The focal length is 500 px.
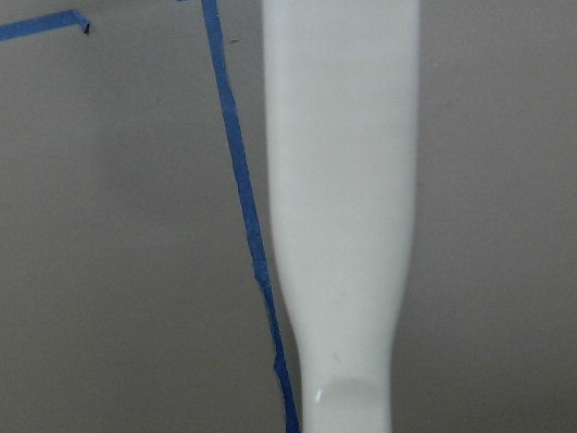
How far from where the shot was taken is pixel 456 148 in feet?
1.081

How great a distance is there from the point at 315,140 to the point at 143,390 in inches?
11.39

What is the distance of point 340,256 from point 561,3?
293mm

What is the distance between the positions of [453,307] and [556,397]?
0.308 feet

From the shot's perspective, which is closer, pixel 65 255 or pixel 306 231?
pixel 306 231

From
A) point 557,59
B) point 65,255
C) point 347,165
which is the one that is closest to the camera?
point 347,165

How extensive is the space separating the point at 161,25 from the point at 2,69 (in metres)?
0.112

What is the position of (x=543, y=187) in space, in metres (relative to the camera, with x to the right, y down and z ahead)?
(0.169, -0.019, 0.328)

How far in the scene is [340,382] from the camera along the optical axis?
0.128 meters

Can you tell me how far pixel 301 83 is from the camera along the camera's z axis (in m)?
0.123

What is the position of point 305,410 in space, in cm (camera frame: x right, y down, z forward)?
(0.5, 5.1, 13.3)

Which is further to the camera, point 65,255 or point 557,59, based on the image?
point 65,255

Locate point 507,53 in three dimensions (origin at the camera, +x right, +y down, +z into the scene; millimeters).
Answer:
(143, -106, 323)

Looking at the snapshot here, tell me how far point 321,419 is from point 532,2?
30.8cm

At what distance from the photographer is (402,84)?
12.4cm

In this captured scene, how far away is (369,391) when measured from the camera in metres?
0.128

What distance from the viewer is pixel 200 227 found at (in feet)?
1.123

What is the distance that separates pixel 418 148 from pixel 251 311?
0.516 feet

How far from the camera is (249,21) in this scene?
0.330 metres

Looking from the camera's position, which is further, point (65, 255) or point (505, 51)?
point (65, 255)

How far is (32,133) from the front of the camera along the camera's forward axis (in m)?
0.343

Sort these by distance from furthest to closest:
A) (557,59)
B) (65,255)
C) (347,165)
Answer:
(65,255)
(557,59)
(347,165)

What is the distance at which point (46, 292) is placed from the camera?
351 mm
